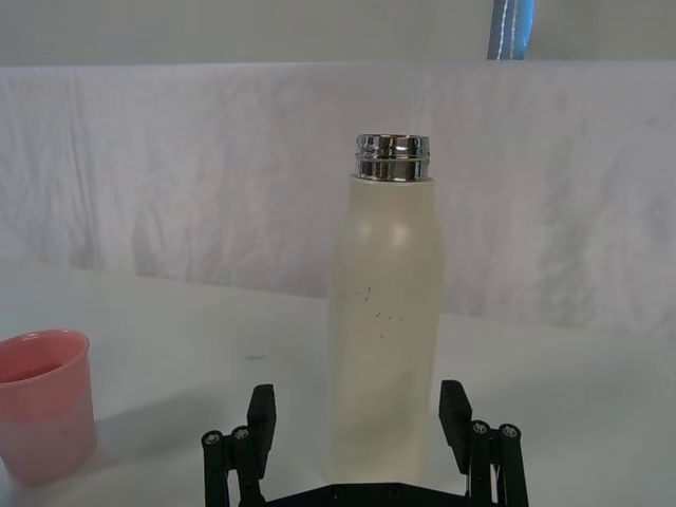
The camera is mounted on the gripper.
From this vantage point, how far off is the surface at (617,69)? A rough figure will do. Spell it out.

forty-seven centimetres

how far is the thermos at (388,329) from the pink cup lid at (42,401) in real life
A rough figure will do. Spell it out.

twenty-two centimetres

Along the viewing direction, how far away is the surface at (589,229)? A rough figure will do. Spell it out.

fifty-two centimetres

Does the pink cup lid at (42,401) sit beyond the 34 centimetres mark from the camera? Answer yes or no.

no

The thermos at (388,329) vs the surface at (267,283): is the first one farther from the camera? Answer yes or no.

no

